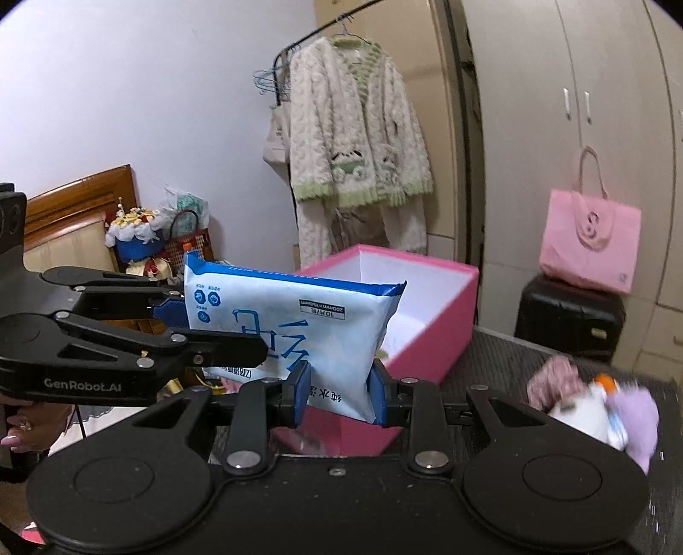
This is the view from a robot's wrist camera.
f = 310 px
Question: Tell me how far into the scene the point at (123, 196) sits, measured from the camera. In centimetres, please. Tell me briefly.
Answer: From where the picture was taken, the point at (123, 196) is about 106.1 cm away.

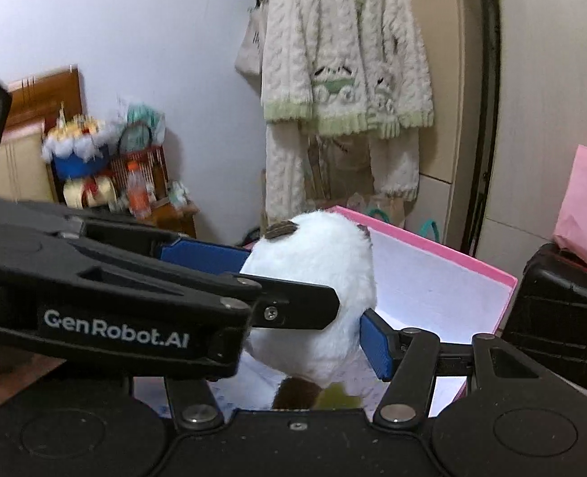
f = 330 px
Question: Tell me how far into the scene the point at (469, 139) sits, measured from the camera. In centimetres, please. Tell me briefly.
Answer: From where the picture was taken, the point at (469, 139) is about 102.3 cm away.

